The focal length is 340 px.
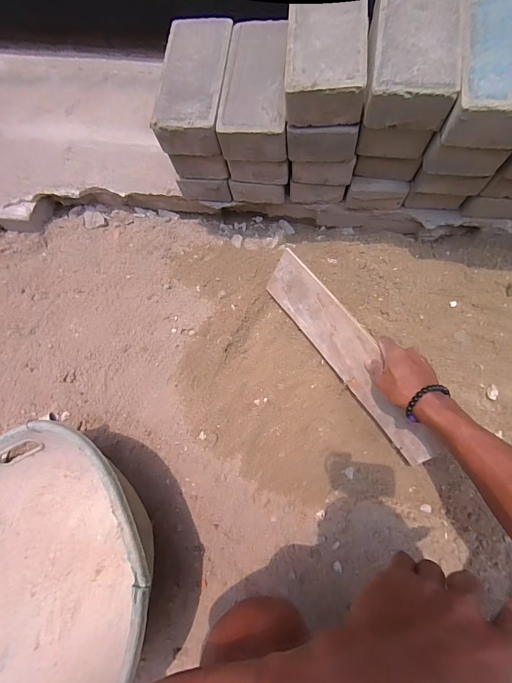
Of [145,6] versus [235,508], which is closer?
[235,508]

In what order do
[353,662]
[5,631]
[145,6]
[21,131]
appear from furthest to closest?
[21,131] → [145,6] → [5,631] → [353,662]

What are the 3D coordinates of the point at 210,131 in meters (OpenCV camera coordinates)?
(-0.070, -0.319, 0.510)

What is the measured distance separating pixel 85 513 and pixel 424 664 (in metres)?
0.550

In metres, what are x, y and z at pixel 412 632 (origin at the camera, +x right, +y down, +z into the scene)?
(0.090, 0.168, 0.194)

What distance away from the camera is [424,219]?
0.642 metres

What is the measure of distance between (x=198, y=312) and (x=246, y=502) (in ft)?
1.210

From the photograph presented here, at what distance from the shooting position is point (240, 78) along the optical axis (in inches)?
20.10

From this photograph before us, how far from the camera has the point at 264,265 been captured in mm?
696

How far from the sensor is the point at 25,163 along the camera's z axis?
0.740 metres

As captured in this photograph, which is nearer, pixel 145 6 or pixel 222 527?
pixel 222 527

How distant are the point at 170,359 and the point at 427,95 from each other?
22.39 inches

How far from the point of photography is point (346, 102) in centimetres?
43.8

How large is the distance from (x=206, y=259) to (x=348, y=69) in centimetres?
41.5

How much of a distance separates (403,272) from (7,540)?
2.773ft

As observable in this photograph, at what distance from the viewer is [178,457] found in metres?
0.600

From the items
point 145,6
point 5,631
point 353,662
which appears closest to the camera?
point 353,662

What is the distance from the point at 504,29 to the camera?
0.408 metres

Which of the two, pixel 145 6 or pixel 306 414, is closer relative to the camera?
pixel 306 414

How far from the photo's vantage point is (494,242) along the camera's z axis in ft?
2.127

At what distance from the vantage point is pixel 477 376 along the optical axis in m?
0.589

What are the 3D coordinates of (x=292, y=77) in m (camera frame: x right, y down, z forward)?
(0.046, -0.339, 0.432)

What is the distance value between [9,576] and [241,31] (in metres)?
0.934
